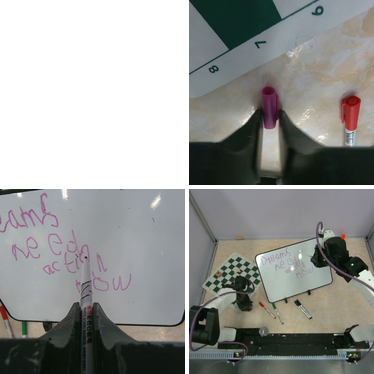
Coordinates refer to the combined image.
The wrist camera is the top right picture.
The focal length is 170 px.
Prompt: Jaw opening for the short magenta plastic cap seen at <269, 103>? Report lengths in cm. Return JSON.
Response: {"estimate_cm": 1.4}

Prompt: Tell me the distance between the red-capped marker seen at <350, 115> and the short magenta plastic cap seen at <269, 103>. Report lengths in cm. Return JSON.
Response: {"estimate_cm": 7.5}

